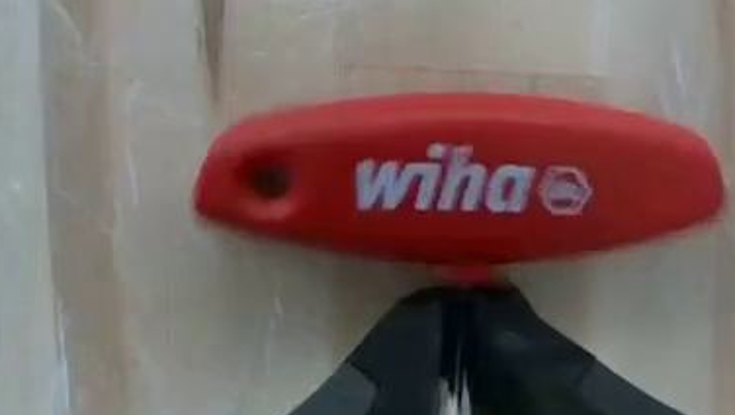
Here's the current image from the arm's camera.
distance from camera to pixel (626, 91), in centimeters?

about 7.3 cm

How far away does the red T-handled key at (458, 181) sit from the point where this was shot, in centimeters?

about 7.2 cm

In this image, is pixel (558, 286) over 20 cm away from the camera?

no

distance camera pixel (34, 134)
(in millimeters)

about 70 mm

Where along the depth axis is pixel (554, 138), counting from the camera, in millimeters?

about 71 mm

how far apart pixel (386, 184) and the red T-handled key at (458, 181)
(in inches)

about 0.3 in

